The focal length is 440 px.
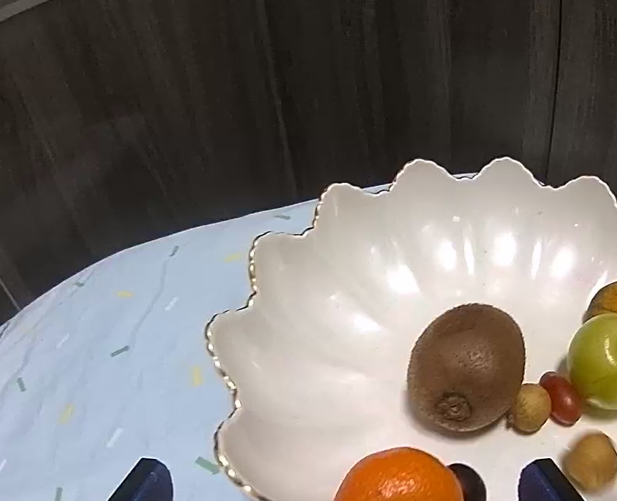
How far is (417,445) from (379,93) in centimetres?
43.2

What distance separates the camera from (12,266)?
1.327ft

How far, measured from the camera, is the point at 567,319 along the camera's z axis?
23.8cm

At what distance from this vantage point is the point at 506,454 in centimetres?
17.8

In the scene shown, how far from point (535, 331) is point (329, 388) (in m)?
0.130

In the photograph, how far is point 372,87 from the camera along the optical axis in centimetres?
51.4

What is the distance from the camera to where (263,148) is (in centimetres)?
64.4

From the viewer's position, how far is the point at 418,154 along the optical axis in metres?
0.523

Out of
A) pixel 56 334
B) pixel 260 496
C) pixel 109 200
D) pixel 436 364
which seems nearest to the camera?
pixel 260 496

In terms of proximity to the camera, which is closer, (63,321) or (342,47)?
(63,321)

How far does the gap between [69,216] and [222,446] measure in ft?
1.332

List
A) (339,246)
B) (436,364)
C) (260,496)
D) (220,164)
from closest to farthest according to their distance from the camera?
(260,496) < (436,364) < (339,246) < (220,164)

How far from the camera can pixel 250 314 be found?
0.695ft

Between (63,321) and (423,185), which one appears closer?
(423,185)

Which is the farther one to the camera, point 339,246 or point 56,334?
point 56,334

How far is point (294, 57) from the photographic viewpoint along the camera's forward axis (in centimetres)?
57.0

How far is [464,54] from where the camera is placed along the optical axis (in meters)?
0.410

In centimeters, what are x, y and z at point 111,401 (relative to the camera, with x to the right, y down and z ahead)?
(-13.0, 9.1, 25.2)

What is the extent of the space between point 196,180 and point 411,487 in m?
0.513

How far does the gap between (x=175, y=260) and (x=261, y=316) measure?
0.175 m

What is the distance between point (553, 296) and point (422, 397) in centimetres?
13.5

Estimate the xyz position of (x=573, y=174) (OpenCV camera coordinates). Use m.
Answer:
(0.268, -0.091, 0.392)

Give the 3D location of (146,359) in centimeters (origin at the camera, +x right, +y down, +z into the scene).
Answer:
(-11.2, 7.0, 27.8)
